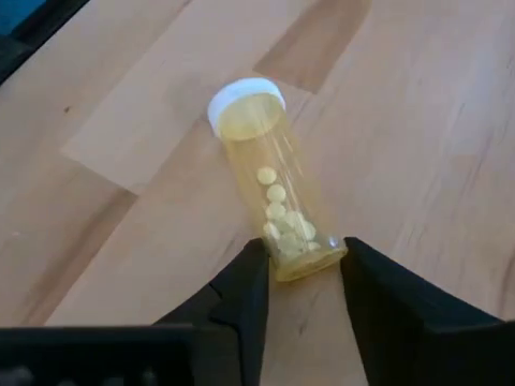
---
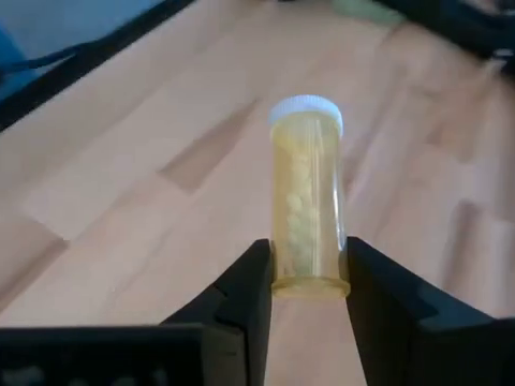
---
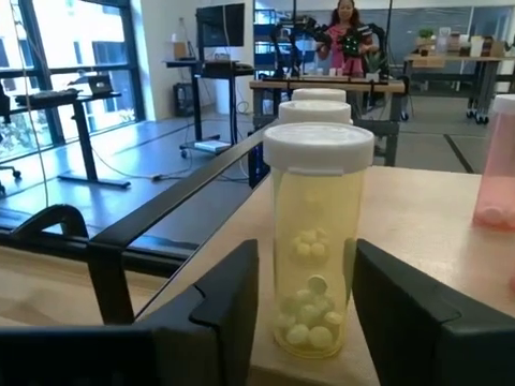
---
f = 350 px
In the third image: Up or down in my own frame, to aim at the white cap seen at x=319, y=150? up
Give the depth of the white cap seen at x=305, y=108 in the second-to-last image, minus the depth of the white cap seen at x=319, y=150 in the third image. 0.040 m
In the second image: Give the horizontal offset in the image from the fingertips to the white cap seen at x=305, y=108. left 0.001 m
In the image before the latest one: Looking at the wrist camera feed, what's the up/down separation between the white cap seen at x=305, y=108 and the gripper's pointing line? up 0.041 m
